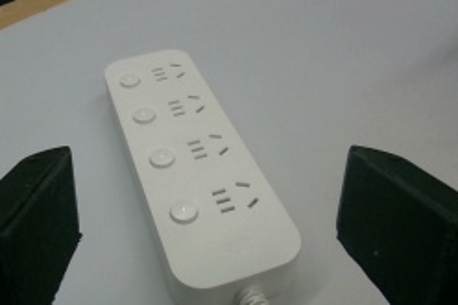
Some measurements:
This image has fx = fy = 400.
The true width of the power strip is 66 mm.
